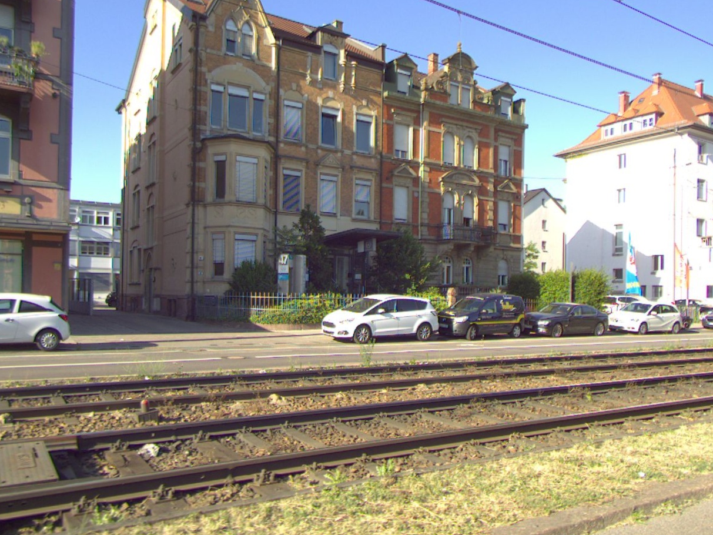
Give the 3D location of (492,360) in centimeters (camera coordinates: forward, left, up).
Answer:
(1225, -279, -186)

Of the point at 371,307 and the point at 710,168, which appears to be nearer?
the point at 371,307

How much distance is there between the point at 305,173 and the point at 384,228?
6.04 meters

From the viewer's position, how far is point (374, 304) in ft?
70.3

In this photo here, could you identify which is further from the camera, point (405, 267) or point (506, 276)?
point (506, 276)

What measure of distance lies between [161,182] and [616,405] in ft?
95.5

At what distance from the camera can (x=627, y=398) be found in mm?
8663

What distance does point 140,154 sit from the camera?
119 feet

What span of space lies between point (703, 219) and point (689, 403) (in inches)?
2147

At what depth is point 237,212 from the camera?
2797cm

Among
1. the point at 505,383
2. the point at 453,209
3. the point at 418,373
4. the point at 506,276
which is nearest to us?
the point at 505,383

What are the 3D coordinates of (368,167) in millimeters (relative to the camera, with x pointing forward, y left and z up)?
(34100, -620, 5555)

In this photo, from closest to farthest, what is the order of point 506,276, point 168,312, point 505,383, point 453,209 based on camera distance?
point 505,383, point 168,312, point 453,209, point 506,276

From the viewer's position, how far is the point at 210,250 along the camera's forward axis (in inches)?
1098

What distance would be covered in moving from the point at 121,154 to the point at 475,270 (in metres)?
25.9

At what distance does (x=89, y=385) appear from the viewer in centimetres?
809

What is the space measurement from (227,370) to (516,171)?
3492cm

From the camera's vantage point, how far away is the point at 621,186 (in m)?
57.9

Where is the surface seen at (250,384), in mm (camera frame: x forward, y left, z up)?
(9092, 1698, -1799)

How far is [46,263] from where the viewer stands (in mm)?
18940

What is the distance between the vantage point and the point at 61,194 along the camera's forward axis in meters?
19.3

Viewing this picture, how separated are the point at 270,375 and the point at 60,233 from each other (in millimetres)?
13547
